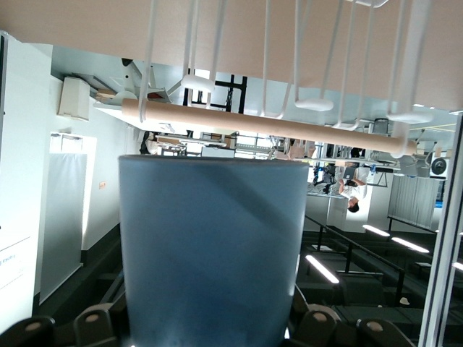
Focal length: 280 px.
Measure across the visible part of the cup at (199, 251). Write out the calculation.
Physical span ~ 6.7 cm
Endpoints: (122, 251), (299, 251)
Span in pixels = 299 - 122 = 177 px
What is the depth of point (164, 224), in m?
0.092
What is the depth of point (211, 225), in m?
0.091
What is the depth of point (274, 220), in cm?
9.8
